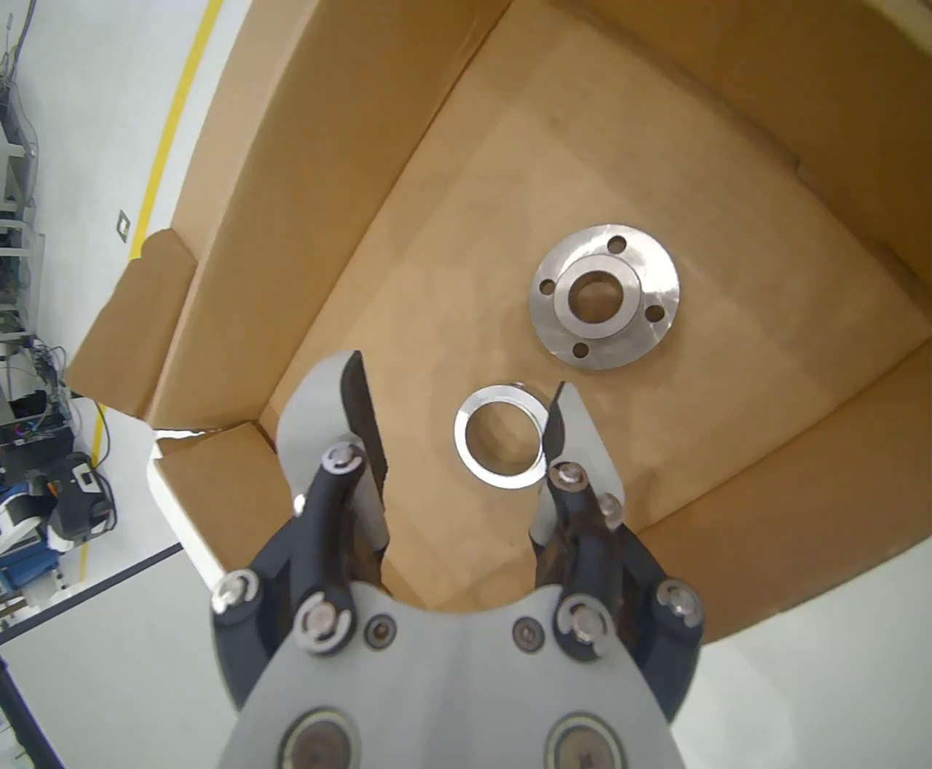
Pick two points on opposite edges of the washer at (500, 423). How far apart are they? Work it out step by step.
Actual size ≈ 4.9 cm
Opposite edges: (500, 384), (500, 487)
Size in the image = 487 − 384 = 103 px
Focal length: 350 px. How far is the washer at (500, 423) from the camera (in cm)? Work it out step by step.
Distance from the camera = focal length × actual size / size in the image = 350 × 4.9 / 103 = 16.7 cm
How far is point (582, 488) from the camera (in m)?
0.085
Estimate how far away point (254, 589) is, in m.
0.068
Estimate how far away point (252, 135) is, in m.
0.132
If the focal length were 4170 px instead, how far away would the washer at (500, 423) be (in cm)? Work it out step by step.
Distance from the camera = focal length × actual size / size in the image = 4170 × 4.9 / 103 = 198.4 cm
